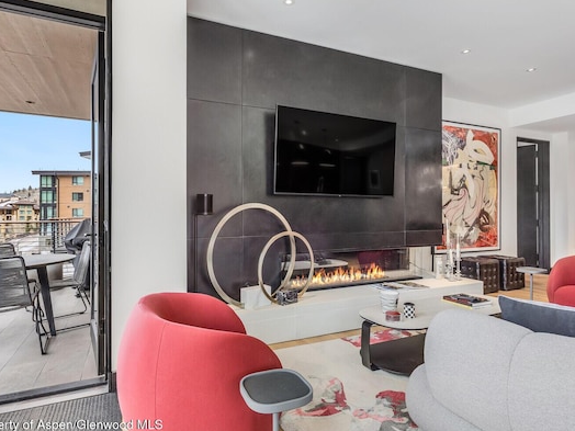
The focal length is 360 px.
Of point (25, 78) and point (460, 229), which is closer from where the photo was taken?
point (25, 78)

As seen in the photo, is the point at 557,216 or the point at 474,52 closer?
the point at 474,52

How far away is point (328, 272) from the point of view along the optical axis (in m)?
4.09

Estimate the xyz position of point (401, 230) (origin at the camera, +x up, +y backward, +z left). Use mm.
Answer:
(-191, -4533, -1411)

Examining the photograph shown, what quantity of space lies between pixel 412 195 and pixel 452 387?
335 cm

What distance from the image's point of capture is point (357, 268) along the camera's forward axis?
4303 millimetres

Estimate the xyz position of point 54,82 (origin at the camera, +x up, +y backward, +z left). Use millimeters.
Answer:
(1571, -4166, 2762)

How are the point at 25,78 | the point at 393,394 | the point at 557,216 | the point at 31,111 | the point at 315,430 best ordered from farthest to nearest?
the point at 557,216 → the point at 31,111 → the point at 25,78 → the point at 393,394 → the point at 315,430

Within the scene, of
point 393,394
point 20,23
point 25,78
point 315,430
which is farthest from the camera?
point 25,78

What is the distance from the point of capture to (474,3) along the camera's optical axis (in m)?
3.18

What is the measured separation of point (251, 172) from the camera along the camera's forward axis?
3.56m

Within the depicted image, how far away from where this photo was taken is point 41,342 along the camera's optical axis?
9.93ft

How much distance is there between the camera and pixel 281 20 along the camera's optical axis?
3.40m

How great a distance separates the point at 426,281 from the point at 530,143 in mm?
4329

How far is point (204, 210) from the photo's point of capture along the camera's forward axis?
306cm

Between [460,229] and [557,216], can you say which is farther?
[557,216]

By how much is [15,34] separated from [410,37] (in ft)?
12.4

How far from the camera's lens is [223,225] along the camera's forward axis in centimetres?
335

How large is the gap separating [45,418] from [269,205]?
93.7 inches

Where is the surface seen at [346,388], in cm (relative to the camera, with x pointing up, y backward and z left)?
(-117, -246, -39)

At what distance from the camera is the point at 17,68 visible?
379 centimetres

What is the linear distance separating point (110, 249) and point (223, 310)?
38.7 inches

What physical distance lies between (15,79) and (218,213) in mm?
3030
